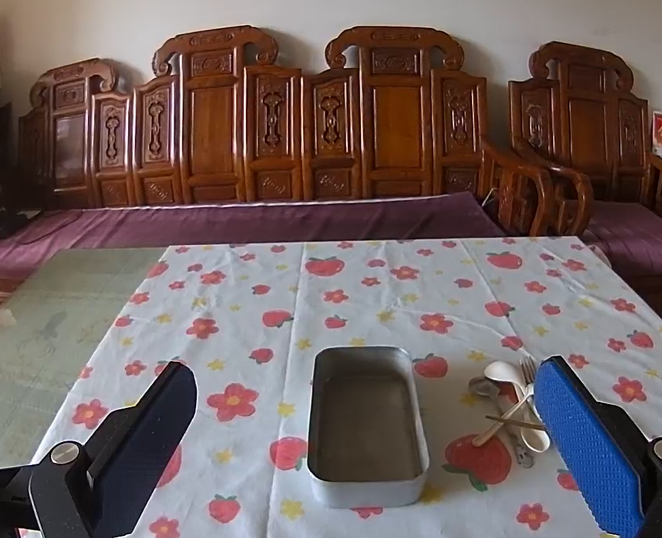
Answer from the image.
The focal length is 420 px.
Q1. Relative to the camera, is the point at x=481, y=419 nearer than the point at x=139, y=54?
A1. yes

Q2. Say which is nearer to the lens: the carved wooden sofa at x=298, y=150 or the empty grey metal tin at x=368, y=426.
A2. the empty grey metal tin

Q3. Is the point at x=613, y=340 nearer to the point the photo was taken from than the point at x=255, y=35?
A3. yes

